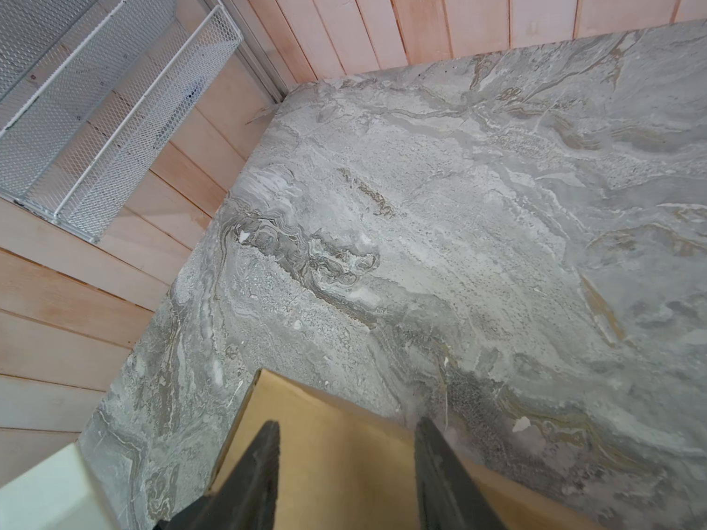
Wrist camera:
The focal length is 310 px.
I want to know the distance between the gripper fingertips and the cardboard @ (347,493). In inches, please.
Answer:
1.2 inches
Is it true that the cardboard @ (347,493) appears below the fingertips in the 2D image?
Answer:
yes
